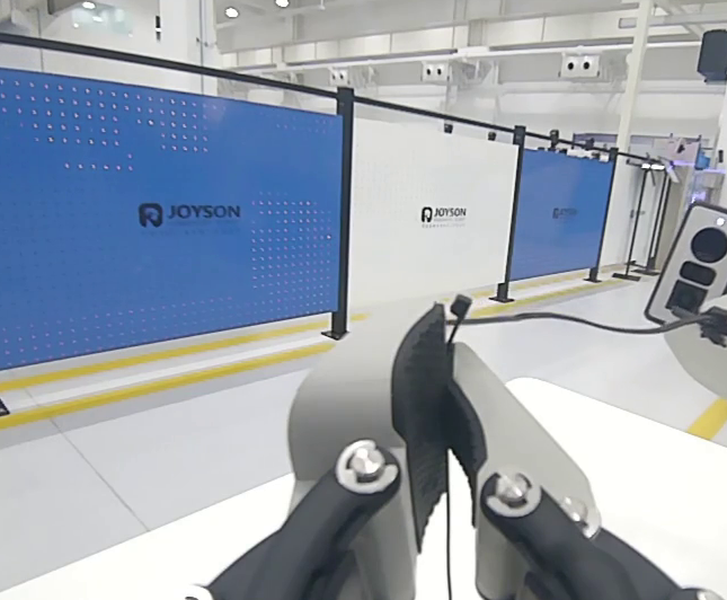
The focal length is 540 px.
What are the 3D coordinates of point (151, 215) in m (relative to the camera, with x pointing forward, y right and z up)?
(1.999, -0.731, 0.289)

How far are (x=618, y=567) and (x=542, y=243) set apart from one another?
3.773 m

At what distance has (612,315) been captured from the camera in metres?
3.285

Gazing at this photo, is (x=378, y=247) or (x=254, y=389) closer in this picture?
(x=254, y=389)

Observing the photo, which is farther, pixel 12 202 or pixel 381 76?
pixel 381 76

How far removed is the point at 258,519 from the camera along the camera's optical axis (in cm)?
43.9

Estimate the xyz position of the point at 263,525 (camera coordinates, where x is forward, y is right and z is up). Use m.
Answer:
(0.433, -0.081, -0.181)

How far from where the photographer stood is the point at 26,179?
1726 millimetres

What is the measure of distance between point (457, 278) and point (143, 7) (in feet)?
16.931

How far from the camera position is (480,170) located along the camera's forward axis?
3.084 m

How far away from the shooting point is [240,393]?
207.2 centimetres

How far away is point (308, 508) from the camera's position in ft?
0.274

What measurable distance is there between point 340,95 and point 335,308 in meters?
0.950

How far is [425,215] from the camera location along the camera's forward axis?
2909mm

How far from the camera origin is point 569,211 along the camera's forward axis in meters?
3.719

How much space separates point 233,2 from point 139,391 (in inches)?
222.27
